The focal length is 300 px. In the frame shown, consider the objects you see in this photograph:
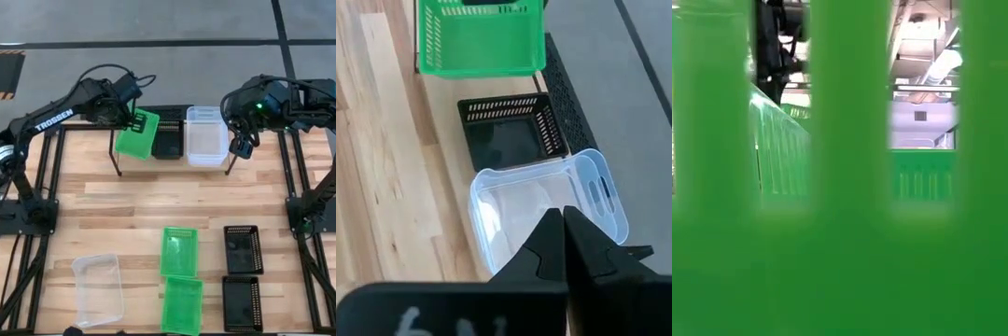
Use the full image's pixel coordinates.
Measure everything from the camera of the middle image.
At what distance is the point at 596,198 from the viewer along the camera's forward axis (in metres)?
0.456

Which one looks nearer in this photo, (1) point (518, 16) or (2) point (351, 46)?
(1) point (518, 16)

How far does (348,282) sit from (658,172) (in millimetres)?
1703

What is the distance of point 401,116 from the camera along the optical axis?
0.526m

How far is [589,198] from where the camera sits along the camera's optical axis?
0.469 meters

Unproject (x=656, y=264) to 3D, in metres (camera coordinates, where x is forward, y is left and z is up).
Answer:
(1.519, -0.803, -0.509)

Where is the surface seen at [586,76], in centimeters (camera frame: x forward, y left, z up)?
(177.3, -49.7, 54.6)

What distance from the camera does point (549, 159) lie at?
52.3 centimetres

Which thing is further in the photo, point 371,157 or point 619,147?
point 619,147

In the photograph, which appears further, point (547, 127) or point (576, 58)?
point (576, 58)

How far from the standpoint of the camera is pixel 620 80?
6.053 feet

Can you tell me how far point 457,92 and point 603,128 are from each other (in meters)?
1.347

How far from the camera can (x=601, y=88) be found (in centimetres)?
177.7

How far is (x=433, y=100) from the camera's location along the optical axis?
503 millimetres

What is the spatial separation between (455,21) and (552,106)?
0.195 meters

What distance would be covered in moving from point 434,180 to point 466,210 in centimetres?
8.2

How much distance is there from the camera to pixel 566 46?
5.914 ft
